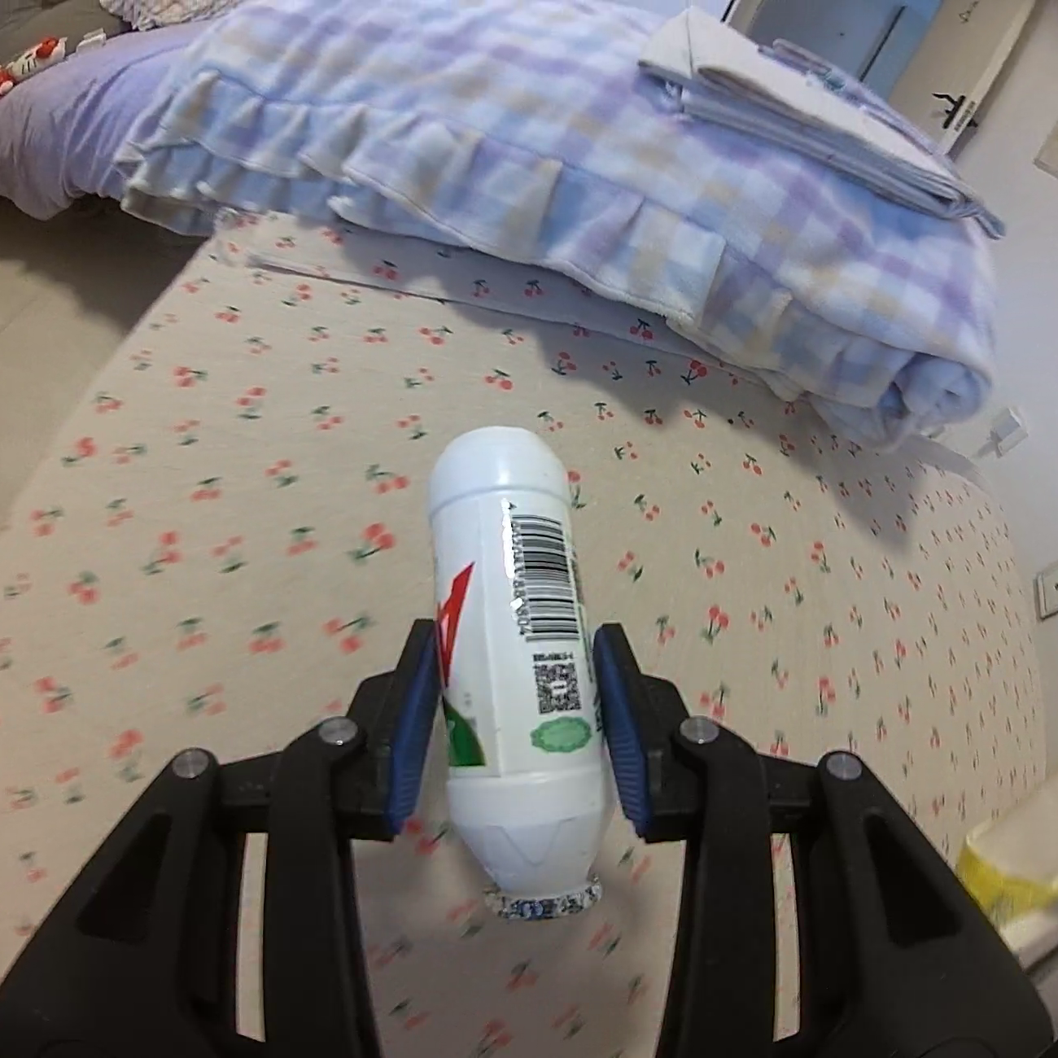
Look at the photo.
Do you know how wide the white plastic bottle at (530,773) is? Around 3.0 centimetres across.
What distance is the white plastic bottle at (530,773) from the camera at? 8.8 centimetres from the camera.
